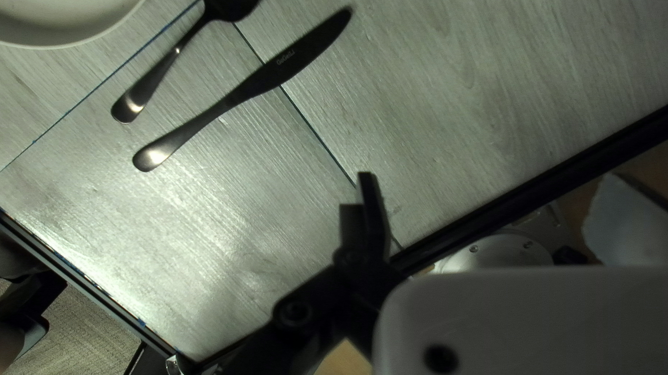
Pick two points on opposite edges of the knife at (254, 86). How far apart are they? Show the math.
Physical span ~ 24.0 cm
Edges: (137, 168), (349, 20)
Apparent span = sqrt((349 - 137)**2 + (168 - 20)**2) = 259 px
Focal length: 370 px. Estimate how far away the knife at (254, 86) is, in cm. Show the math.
Depth = focal length * physical span / apparent span = 370 * 24.0 / 259 = 34.3 cm
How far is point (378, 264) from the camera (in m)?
0.10
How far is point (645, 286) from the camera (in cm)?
7.9
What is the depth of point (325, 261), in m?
0.41
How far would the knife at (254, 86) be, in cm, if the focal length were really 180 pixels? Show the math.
Depth = focal length * physical span / apparent span = 180 * 24.0 / 259 = 16.7 cm
